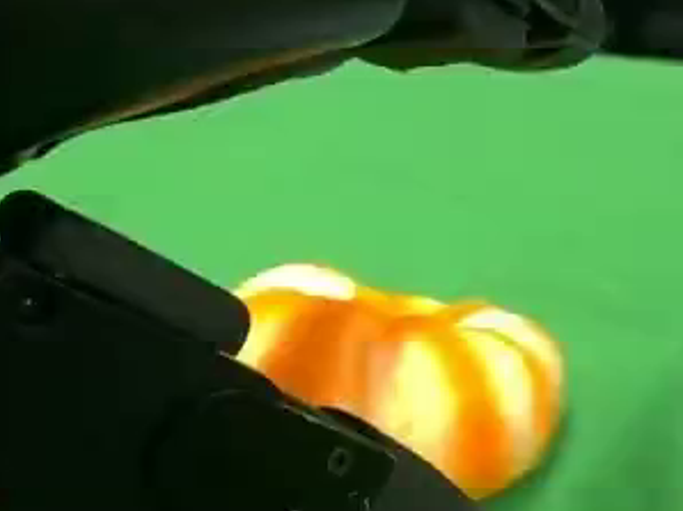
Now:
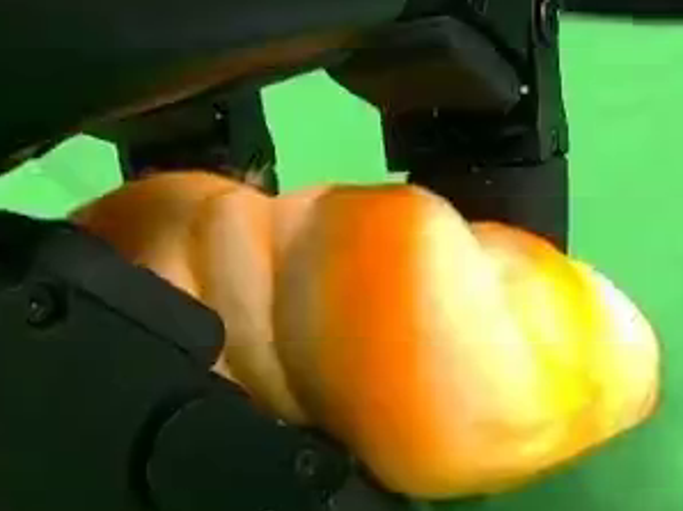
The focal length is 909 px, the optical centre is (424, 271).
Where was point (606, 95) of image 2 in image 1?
[549, 127]
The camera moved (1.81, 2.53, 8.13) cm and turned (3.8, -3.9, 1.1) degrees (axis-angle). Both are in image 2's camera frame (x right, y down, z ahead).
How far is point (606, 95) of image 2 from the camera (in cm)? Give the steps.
Same point in image 1: (549, 127)
Lens distortion: small
Without the rotation = (549, 127) rotated by (-3.8, 3.9, -1.1) degrees = (609, 184)
Disparity in y = 184 - 95 = 89 px
Pixels from centre = 184 - 271 = -87 px
Depth = (focal length * move down - pixels from centre * move ahead) / disparity = (909 * 2.53 - (-87) * 8.13) / 89 = (2299.77 - (-707.31)) / 89 = 3007.08 / 89 = 33.8 cm
